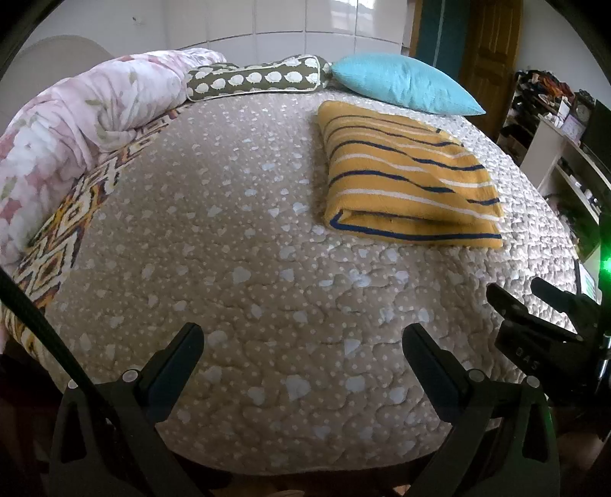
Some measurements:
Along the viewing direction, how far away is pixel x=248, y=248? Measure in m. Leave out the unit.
0.209
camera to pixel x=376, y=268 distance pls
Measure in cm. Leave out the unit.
19.4
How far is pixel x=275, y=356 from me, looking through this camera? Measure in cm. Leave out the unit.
15.0
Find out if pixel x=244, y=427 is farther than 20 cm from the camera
Nope
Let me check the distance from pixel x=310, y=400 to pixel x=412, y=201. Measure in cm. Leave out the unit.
18.0
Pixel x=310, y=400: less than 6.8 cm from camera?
Nope
